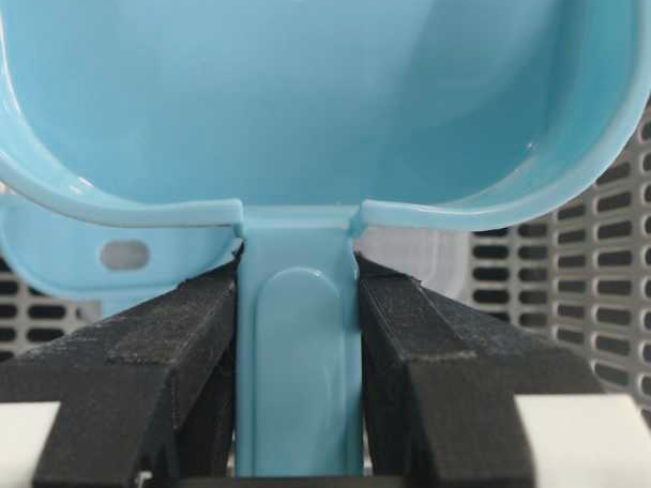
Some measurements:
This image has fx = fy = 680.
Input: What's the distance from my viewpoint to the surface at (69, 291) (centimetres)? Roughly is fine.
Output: about 32 cm
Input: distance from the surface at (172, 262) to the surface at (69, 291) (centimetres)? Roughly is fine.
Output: about 5 cm
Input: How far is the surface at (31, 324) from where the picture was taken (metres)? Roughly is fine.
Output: about 0.34 m
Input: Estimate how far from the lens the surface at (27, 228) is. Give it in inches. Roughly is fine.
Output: about 13 in
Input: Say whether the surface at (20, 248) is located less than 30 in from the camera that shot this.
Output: yes
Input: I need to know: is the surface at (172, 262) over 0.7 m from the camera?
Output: no
